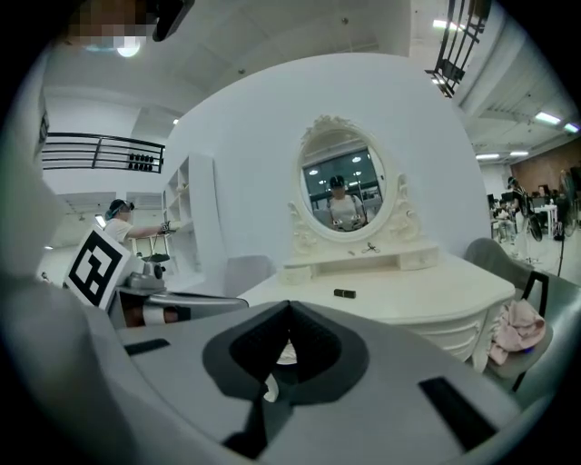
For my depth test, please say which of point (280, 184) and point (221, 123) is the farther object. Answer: Point (221, 123)
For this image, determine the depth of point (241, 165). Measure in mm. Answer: About 1003 mm
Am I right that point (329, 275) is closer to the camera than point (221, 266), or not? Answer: Yep
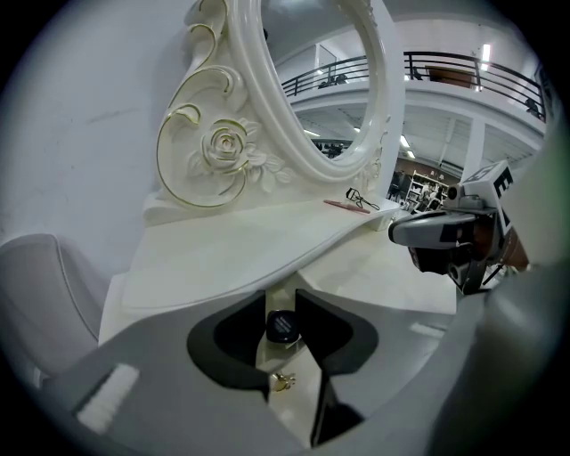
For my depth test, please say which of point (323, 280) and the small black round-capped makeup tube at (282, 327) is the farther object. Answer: Point (323, 280)
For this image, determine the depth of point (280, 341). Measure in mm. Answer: About 78 mm
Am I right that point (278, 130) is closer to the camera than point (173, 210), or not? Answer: Nope
